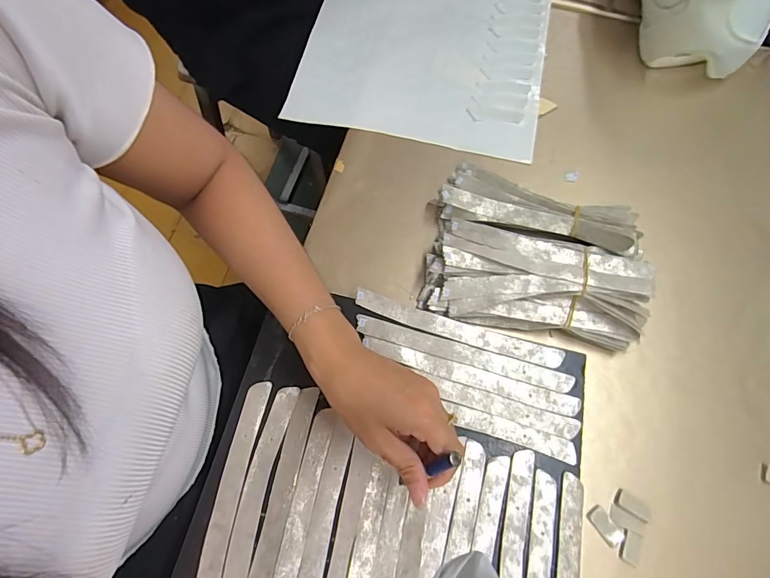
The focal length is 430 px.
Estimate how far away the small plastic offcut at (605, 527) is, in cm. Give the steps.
Edge pixels: (591, 508), (621, 545)
Actual size ≈ 4.1 cm
Size in pixels = √((621 - 591)² + (545 - 508)²) = 48 px
Distance = focal length × actual size / size in pixels = 430 × 4.1 / 48 = 36.7 cm
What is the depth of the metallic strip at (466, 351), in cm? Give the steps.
Edge pixels: (357, 322), (572, 386)
Actual size ≈ 20.8 cm
Size in pixels = √((572 - 357)² + (386 - 322)²) = 224 px
Distance = focal length × actual size / size in pixels = 430 × 20.8 / 224 = 39.9 cm
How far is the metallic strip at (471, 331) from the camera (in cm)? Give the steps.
Edge pixels: (355, 299), (562, 362)
Actual size ≈ 20.5 cm
Size in pixels = √((562 - 355)² + (362 - 299)²) = 216 px
Distance = focal length × actual size / size in pixels = 430 × 20.5 / 216 = 40.8 cm
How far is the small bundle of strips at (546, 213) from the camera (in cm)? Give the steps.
Edge pixels: (443, 184), (640, 240)
Actual size ≈ 22.1 cm
Size in pixels = √((640 - 443)² + (240 - 184)²) = 205 px
Distance = focal length × actual size / size in pixels = 430 × 22.1 / 205 = 46.4 cm
